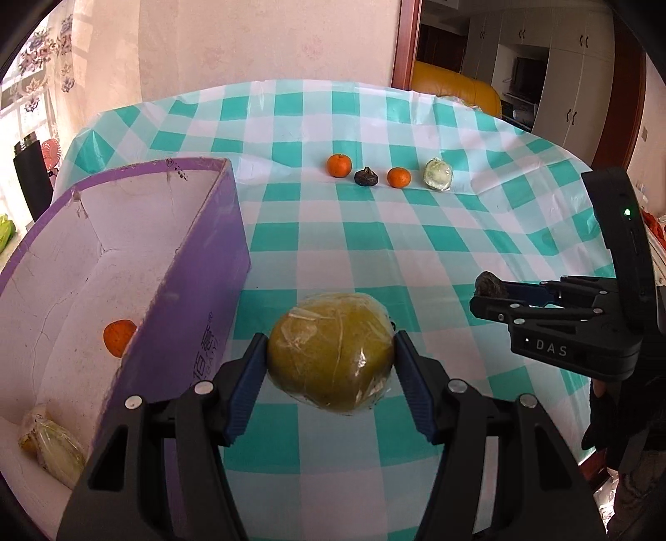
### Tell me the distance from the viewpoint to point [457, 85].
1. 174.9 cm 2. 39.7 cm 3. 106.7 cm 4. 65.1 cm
3

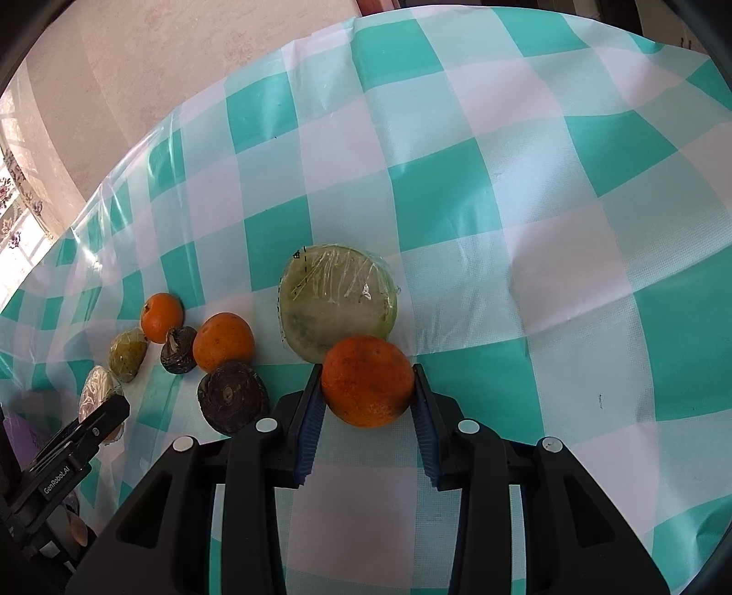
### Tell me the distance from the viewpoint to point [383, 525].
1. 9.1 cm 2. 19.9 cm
1

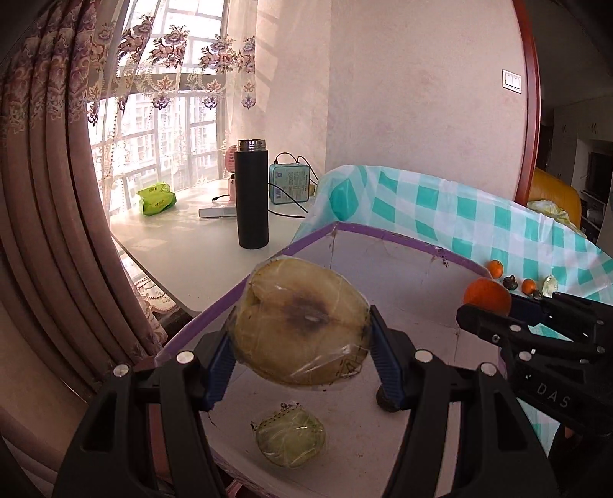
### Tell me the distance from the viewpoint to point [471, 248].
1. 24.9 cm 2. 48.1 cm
2

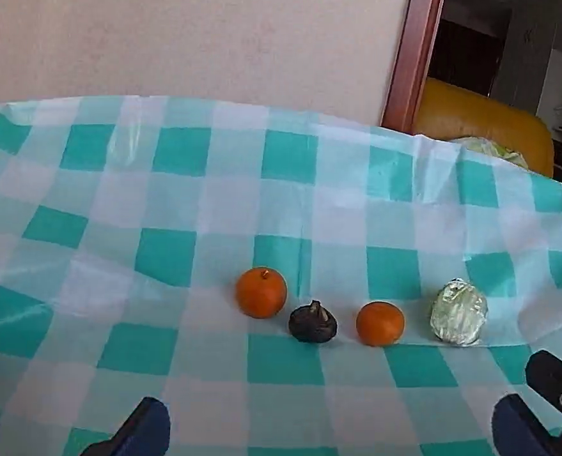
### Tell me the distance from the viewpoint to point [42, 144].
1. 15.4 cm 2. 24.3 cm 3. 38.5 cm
3

